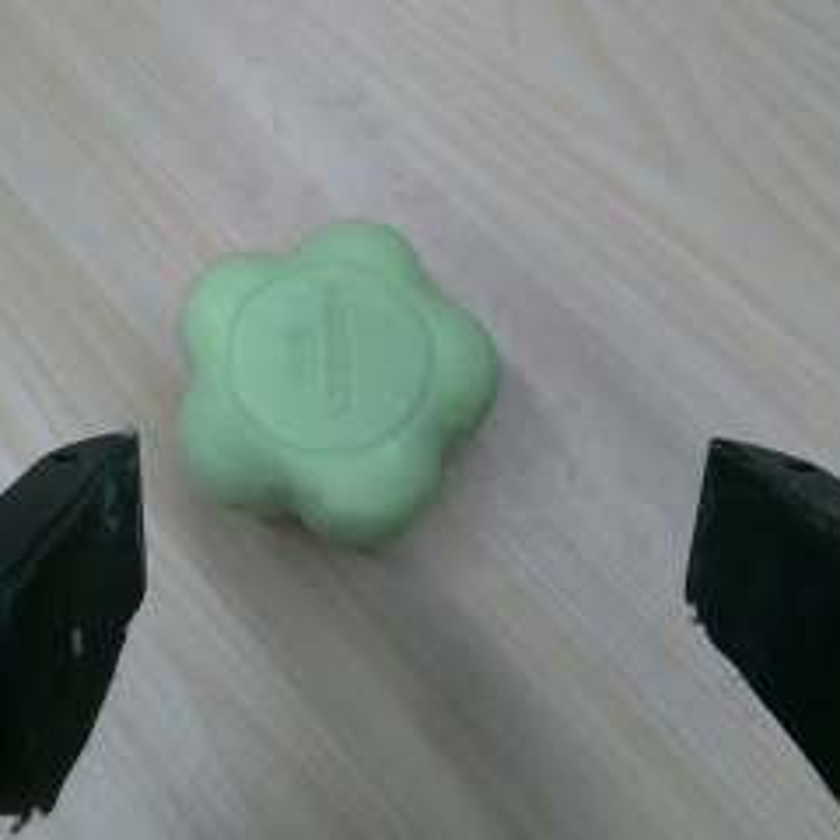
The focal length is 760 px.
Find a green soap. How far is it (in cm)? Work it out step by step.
Position in the image: (341, 358)
Edge pixels: (185, 323), (476, 423)
Size in pixels = sqrt((476 - 185)^2 + (423 - 323)^2) = 308 px
Physical size ≈ 5.9 cm
Depth = focal length * physical size / size in pixels = 760 * 5.9 / 308 = 14.6 cm
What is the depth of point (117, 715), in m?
0.159
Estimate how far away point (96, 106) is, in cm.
19.6
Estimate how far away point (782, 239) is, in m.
0.191
